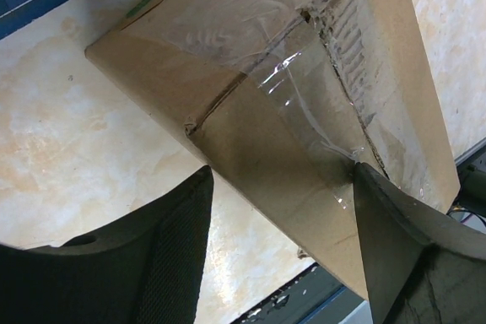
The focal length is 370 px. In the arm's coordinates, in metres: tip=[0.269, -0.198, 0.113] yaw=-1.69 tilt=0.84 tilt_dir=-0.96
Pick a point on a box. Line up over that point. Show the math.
Box: pixel (267, 56)
Where the gripper would land: (285, 172)
Error right in the image ≈ -0.023 m
Error up in the image ≈ 0.052 m
Image right, in the arm's axes = (cos(yaw), sin(yaw)) = (cos(-1.69), sin(-1.69)) = (-0.119, -0.993)
Image up, in the arm's axes = (-sin(yaw), cos(yaw)) = (0.993, -0.119)
Move = error right × image right + error up × image up = -0.023 × (-0.119, -0.993) + 0.052 × (0.993, -0.119) = (0.054, 0.017) m
Target = tip + move = (0.269, -0.198) + (0.054, 0.017) = (0.323, -0.181) m
Distance to move = √(0.054² + 0.017²) = 0.057 m
Lined up already (within 0.02 m)? 0.057 ≥ 0.02, so no
